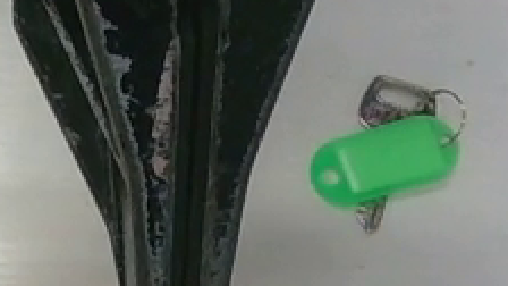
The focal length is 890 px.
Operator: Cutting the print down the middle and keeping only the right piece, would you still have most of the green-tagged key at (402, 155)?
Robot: yes
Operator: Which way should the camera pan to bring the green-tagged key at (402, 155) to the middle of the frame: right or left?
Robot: right
